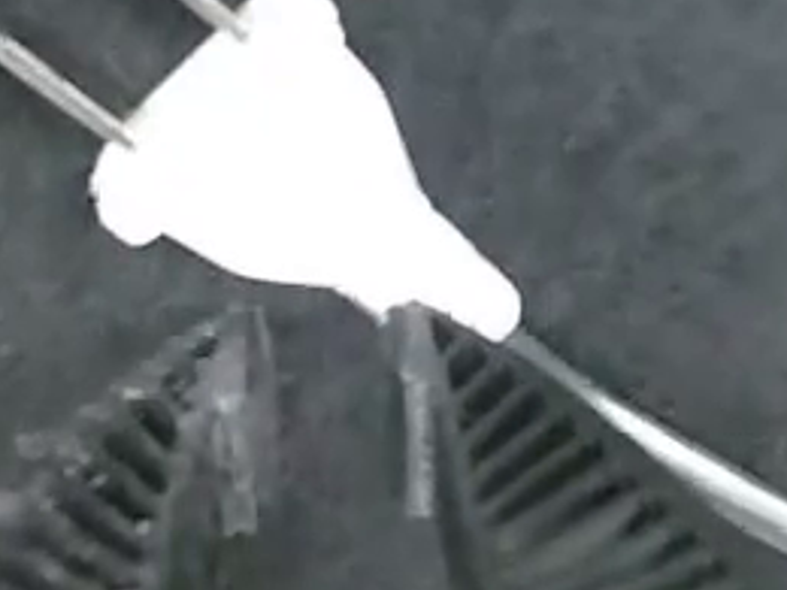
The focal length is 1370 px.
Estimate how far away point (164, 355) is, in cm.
12.1
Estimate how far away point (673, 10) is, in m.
0.117
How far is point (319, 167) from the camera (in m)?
0.115
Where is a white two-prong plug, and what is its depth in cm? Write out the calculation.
Location: (264, 158)
Edges: (129, 244), (376, 80)
Size in the image = √((376 − 129)² + (244 − 80)²) = 296 px
Actual size ≈ 2.6 cm
Depth = focal length × actual size / size in the image = 1370 × 2.6 / 296 = 12.0 cm
